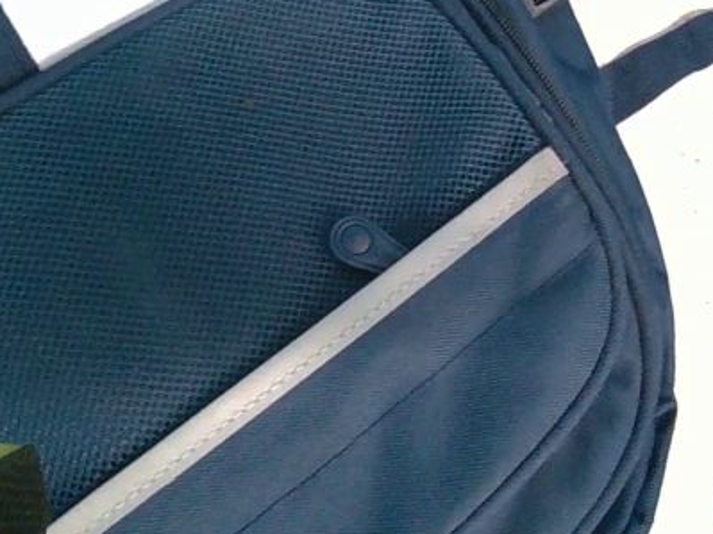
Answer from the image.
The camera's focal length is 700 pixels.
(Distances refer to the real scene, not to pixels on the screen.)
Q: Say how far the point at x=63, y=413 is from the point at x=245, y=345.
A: 1.8 in.
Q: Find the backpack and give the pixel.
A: x=243, y=267
